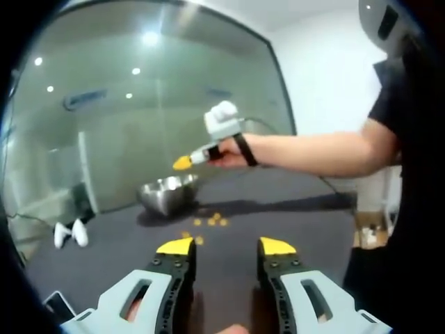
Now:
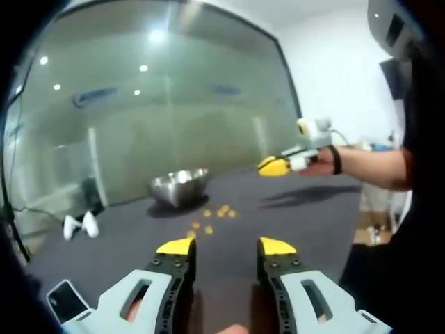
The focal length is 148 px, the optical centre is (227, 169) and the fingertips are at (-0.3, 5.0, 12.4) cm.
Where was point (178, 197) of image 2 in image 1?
[167, 204]
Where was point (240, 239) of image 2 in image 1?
[236, 243]
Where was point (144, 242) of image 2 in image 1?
[136, 250]
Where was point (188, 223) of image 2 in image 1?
[178, 231]
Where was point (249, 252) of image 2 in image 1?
[247, 254]
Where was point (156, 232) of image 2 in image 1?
[147, 240]
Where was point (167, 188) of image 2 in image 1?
[156, 196]
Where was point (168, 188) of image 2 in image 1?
[157, 195]
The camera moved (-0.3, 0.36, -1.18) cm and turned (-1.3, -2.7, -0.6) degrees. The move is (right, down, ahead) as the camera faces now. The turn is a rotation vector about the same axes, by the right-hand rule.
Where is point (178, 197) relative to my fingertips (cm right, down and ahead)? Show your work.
Same point in image 1: (167, 204)
Lens distortion: small
Corrected for the turn = (167, 204) rotated by (1.3, 2.7, 0.6) degrees = (175, 199)
Parallax in x = 175 − 178 = -3 px, too small to triangulate
Depth by eye ≈ 35.8 cm
Right of the camera ≈ -12.5 cm
Down from the camera ≈ 7.1 cm
Offset = (right, down, depth) − fingertips = (-12.5, 7.1, 35.8) − (-0.3, 5.0, 12.4) = (-12.2, 2.1, 23.4) cm
Would closing now pinch that exact spot? no
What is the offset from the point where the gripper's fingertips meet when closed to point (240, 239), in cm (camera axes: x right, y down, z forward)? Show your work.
Same point in image 1: (236, 243)
Lens distortion: small
Corrected for the turn = (236, 243) rotated by (1.3, 2.7, 0.6) degrees = (242, 239)
Parallax in x = 242 − 240 = 2 px, too small to triangulate
Depth by eye ≈ 23.0 cm
Right of the camera ≈ 2.3 cm
Down from the camera ≈ 11.8 cm
Offset = (right, down, depth) − fingertips = (2.3, 11.8, 23.0) − (-0.3, 5.0, 12.4) = (2.6, 6.8, 10.6) cm
Would closing now pinch that exact spot? no
